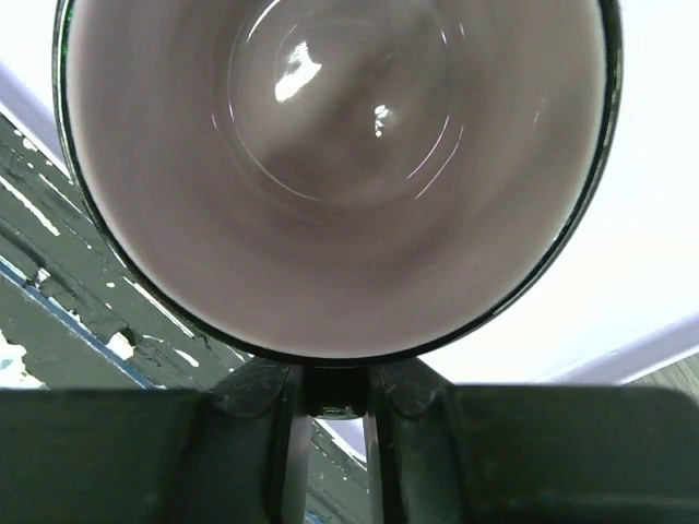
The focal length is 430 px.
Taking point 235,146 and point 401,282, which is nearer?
point 401,282

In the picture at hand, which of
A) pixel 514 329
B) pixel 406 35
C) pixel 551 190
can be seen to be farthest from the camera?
pixel 514 329

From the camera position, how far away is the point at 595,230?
0.162 m

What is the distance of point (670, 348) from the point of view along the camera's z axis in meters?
0.173

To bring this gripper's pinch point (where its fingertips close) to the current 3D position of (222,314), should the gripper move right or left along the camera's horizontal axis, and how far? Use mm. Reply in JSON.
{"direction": "left", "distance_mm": 23}

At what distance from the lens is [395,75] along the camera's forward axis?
140 mm

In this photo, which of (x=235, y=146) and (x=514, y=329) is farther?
(x=514, y=329)

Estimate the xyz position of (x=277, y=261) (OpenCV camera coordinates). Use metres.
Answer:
(-0.017, -0.001, 0.114)

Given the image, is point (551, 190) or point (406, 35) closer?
point (551, 190)

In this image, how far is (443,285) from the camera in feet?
0.316

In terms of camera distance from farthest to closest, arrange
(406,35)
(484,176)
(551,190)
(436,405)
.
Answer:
(406,35) > (484,176) > (551,190) > (436,405)

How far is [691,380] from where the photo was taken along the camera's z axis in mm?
189

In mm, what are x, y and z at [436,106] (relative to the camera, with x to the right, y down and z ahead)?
(30, -53, 140)

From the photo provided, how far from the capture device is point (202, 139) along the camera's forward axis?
120 millimetres

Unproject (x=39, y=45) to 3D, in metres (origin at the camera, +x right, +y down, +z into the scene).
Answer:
(-0.109, -0.079, 0.152)

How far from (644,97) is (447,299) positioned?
0.112m

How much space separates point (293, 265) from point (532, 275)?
2.31 inches

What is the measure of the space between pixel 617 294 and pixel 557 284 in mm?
25

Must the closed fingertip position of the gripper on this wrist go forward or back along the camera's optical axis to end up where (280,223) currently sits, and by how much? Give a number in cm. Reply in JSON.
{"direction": "back", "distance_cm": 1.8}

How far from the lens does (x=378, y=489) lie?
0.208ft

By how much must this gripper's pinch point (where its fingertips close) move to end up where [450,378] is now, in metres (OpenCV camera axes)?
(0.051, 0.033, 0.047)

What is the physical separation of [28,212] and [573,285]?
0.759 feet

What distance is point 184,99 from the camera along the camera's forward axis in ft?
0.365

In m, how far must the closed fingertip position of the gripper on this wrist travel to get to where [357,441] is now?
0.099

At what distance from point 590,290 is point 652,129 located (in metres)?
0.063

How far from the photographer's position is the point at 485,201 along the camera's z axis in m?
0.107

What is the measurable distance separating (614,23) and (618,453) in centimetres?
7.5
